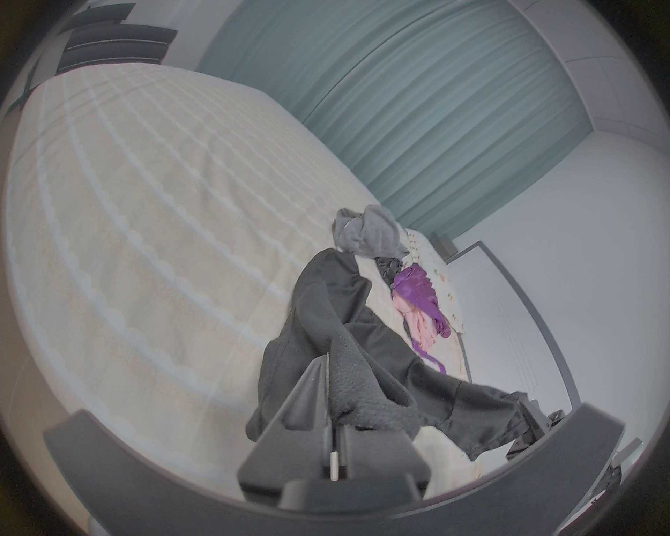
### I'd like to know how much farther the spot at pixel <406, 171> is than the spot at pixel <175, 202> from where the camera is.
About 1136 millimetres further away.

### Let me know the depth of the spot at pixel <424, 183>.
I'd estimate 1350 millimetres.

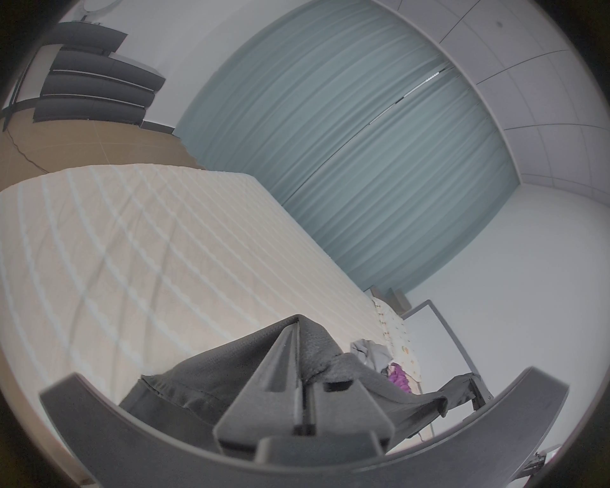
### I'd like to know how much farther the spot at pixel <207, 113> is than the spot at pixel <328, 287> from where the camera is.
About 435 millimetres further away.

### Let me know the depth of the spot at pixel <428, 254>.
I'd estimate 1531 millimetres.

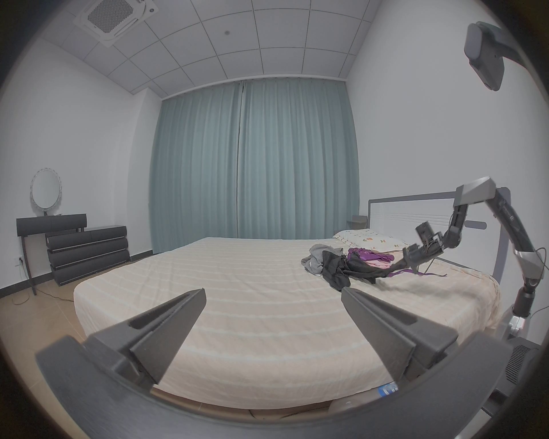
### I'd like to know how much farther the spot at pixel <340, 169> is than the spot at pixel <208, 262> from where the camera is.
About 1023 millimetres further away.

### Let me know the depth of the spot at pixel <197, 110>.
I'd estimate 1924 millimetres.

